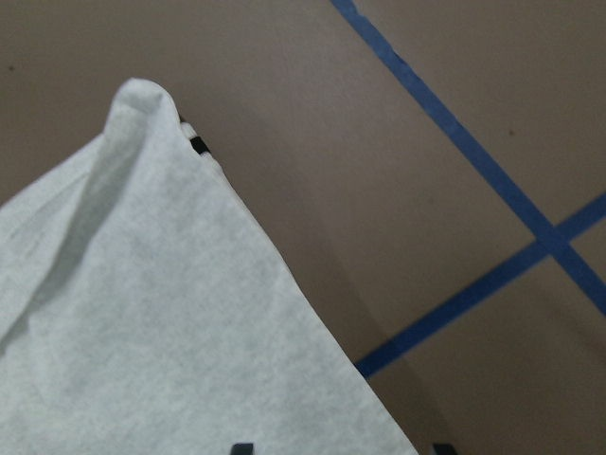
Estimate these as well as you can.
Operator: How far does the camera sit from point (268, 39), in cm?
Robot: Point (268, 39) sits about 27.8cm away.
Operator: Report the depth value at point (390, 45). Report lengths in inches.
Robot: I'd say 10.2in.
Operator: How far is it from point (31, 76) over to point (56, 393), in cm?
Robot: ~22.5cm
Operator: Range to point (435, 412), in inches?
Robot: Estimated at 8.5in.
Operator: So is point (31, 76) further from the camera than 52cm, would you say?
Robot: no
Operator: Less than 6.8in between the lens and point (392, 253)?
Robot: no
